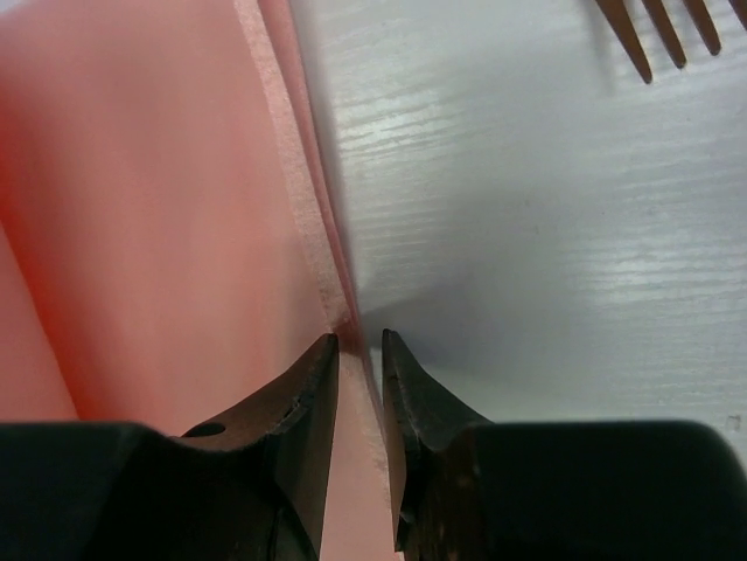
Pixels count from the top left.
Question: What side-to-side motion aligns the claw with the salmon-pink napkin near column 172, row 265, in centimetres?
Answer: Left by 6.9cm

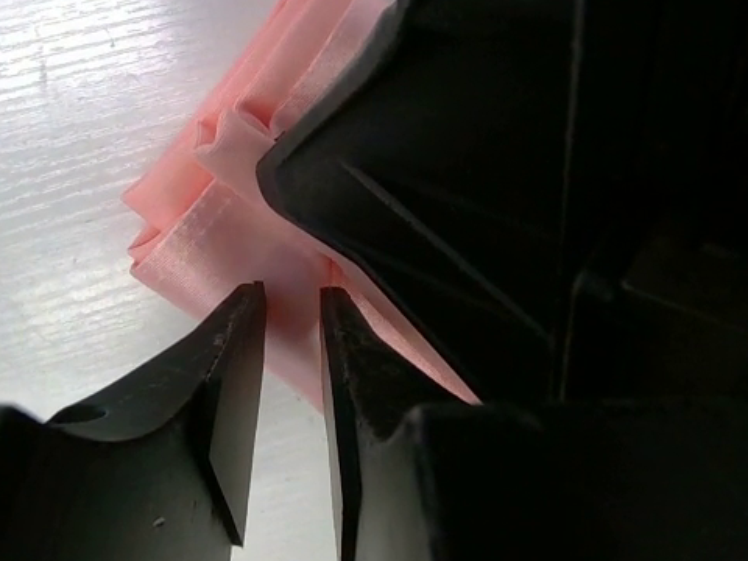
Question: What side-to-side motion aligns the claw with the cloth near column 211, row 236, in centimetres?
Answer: Left by 2.0cm

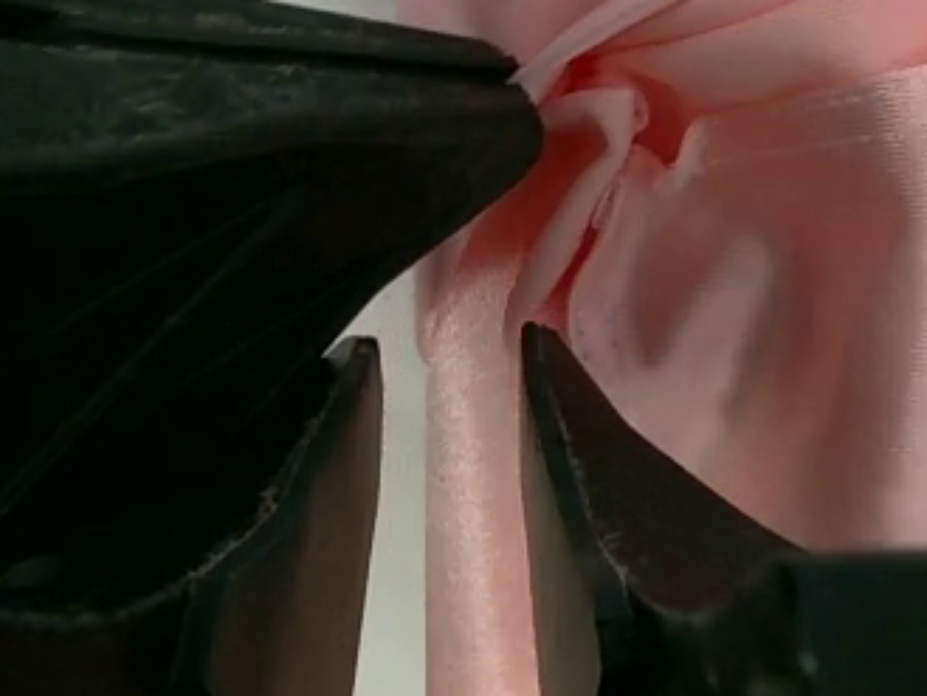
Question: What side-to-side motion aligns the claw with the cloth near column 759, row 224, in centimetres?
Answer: Right by 4.1cm

